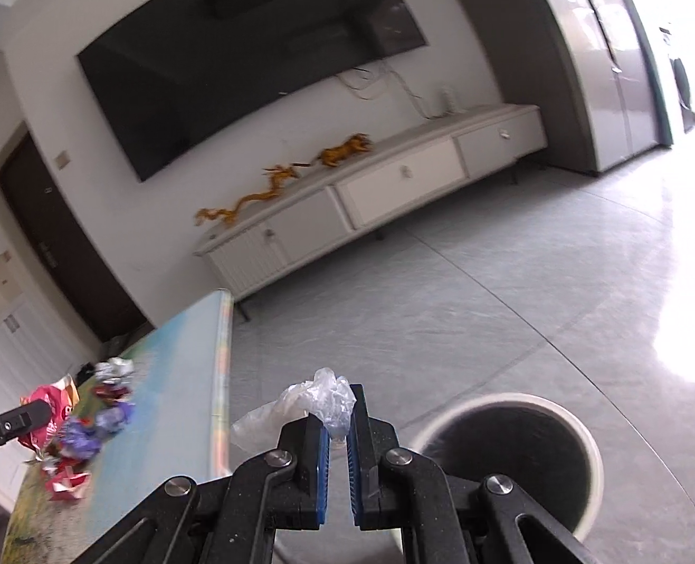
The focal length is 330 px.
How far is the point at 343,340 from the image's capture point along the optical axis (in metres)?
1.043

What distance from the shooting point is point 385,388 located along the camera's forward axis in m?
0.809

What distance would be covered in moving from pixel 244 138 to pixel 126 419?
1388mm

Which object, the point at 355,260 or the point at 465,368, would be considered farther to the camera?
the point at 355,260

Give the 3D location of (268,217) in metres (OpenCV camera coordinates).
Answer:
(-0.329, -0.276, 1.334)

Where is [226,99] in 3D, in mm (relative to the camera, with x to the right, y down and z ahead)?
(-532, -842, 1237)

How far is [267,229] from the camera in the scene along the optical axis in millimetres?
1353

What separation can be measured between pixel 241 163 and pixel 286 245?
0.478 m

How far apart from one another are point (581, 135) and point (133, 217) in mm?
2331

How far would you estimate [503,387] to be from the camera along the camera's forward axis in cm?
66.2

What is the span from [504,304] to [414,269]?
0.422 metres

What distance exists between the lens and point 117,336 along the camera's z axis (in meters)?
2.092

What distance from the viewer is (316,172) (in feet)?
4.901

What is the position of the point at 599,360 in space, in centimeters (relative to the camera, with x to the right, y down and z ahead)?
(60.3, 16.8, 58.9)

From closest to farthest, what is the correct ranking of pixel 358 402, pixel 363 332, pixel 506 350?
1. pixel 358 402
2. pixel 506 350
3. pixel 363 332

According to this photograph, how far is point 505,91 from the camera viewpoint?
5.044 feet

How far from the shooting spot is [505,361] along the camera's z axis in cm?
72.2

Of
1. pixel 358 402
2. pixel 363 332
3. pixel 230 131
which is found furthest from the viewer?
pixel 230 131

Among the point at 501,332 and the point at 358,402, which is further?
the point at 501,332

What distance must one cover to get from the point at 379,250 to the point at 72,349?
7.858 feet

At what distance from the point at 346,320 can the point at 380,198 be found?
2.005 feet

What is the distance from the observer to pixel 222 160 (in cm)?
141.2

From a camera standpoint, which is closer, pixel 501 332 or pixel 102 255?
pixel 501 332
